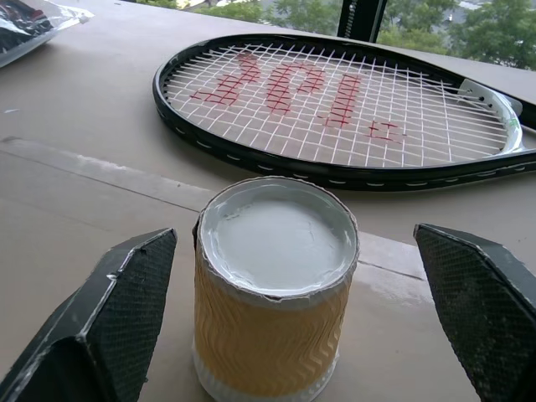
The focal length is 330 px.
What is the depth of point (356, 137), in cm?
25.9
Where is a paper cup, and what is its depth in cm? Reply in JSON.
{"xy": [276, 240], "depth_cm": 10.0}
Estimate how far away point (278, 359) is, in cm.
10.1
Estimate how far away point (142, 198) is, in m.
0.213
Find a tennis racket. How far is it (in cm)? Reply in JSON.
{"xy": [327, 112], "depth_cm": 28.3}
